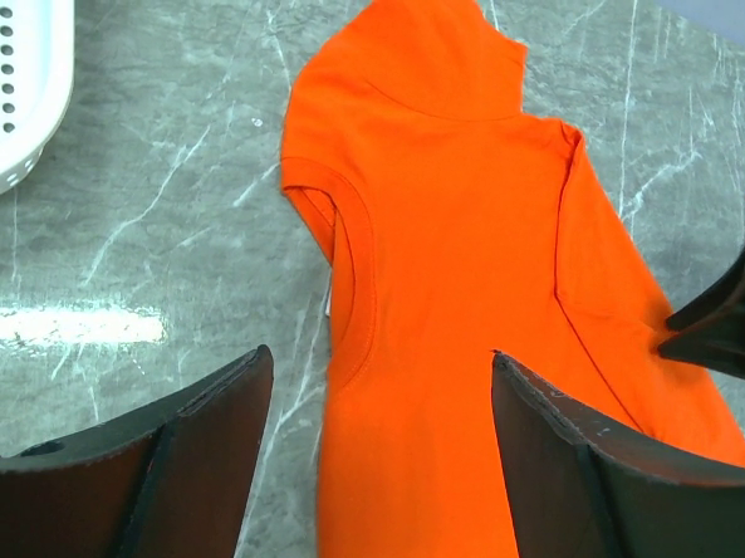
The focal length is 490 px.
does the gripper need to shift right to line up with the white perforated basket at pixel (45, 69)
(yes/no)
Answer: no
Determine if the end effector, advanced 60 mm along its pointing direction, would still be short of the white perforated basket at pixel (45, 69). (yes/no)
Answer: yes
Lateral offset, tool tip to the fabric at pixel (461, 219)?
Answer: right 54 mm
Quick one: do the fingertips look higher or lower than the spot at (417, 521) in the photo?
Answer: higher
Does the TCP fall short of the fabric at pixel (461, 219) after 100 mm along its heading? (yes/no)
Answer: yes
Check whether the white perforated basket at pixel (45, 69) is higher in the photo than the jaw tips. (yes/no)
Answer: yes
